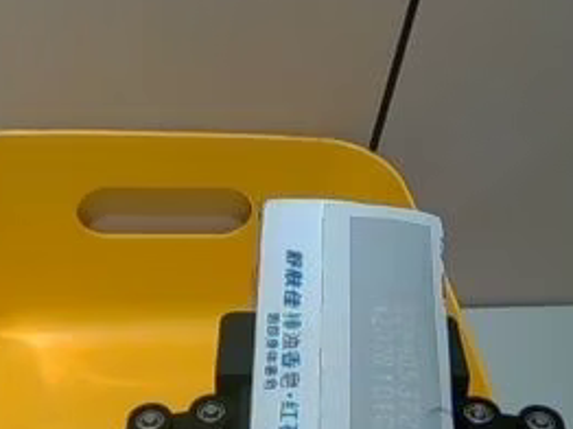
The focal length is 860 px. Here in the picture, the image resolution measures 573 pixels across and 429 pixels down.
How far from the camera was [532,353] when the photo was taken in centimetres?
48.0

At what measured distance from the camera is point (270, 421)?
0.141 meters

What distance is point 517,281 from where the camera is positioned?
48.9 cm

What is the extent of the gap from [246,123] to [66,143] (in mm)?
78

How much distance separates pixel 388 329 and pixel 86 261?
287 mm

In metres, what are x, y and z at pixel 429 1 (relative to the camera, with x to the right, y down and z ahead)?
(0.059, -0.088, 0.350)

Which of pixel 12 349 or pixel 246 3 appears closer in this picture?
pixel 246 3

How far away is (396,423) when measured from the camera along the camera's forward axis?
5.56 inches

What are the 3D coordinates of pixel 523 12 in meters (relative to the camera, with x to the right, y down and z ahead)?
(0.100, -0.086, 0.359)

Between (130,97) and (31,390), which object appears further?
(31,390)

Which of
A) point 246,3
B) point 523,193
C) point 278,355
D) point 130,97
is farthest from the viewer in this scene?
point 523,193

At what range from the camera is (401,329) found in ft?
0.486

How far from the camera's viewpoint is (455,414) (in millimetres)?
149

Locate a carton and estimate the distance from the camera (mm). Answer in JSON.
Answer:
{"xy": [348, 283], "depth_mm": 151}

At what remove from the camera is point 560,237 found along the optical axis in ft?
1.535

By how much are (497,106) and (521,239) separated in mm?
99

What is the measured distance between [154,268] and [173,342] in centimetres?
4.3

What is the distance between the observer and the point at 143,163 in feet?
1.251
